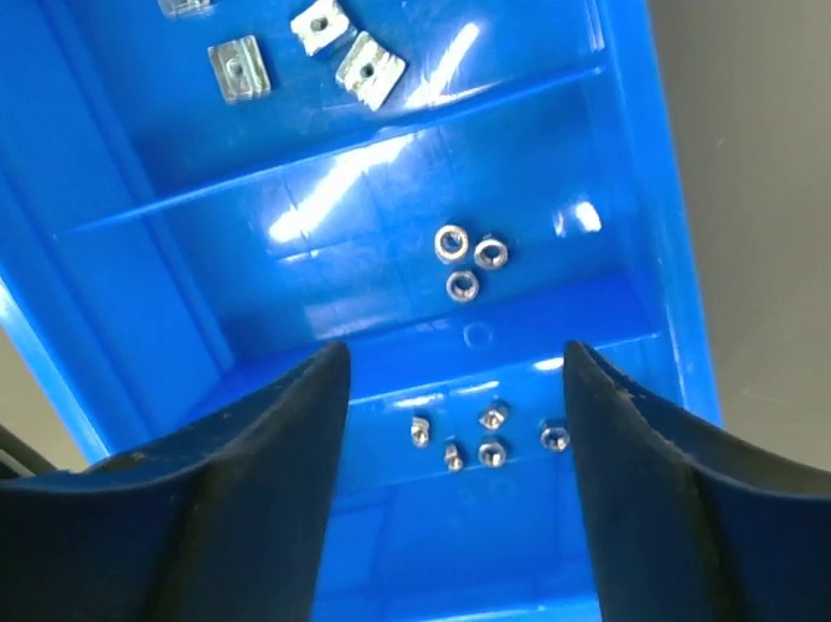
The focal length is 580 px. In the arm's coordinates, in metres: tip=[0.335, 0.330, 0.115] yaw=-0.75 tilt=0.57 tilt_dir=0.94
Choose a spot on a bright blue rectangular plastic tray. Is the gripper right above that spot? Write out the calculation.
Bright blue rectangular plastic tray: pixel (194, 239)
Where the gripper would land: (473, 257)
Offset right in the image ≈ -0.121 m
Offset up in the image ≈ 0.002 m
Image right, in the arm's axes = (cos(yaw), sin(yaw)) = (cos(-0.75), sin(-0.75)) = (0.732, -0.682)
Image up, in the arm's axes = (-sin(yaw), cos(yaw)) = (0.682, 0.732)
Move = offset right * image right + offset up * image up = -0.121 * (0.732, -0.682) + 0.002 * (0.682, 0.732) = (-0.087, 0.084) m
New position = tip + move = (0.335, 0.330) + (-0.087, 0.084) = (0.248, 0.414) m
Distance to move = sqrt((-0.087)^2 + 0.084^2) = 0.121 m
Lined up (within 0.02 m)? 0.121 >= 0.02, so no
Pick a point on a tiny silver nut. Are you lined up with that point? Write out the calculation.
Tiny silver nut: pixel (494, 454)
Where the gripper would land: (473, 257)
Offset right in the image ≈ 0.011 m
Offset up in the image ≈ -0.099 m
Image right, in the arm's axes = (cos(yaw), sin(yaw)) = (cos(-0.75), sin(-0.75)) = (0.732, -0.682)
Image up, in the arm's axes = (-sin(yaw), cos(yaw)) = (0.682, 0.732)
Move = offset right * image right + offset up * image up = 0.011 * (0.732, -0.682) + (-0.099) * (0.682, 0.732) = (-0.059, -0.080) m
New position = tip + move = (0.335, 0.330) + (-0.059, -0.080) = (0.276, 0.250) m
Distance to move = sqrt((-0.059)^2 + (-0.080)^2) = 0.099 m
Lined up (within 0.02 m)? 0.099 >= 0.02, so no
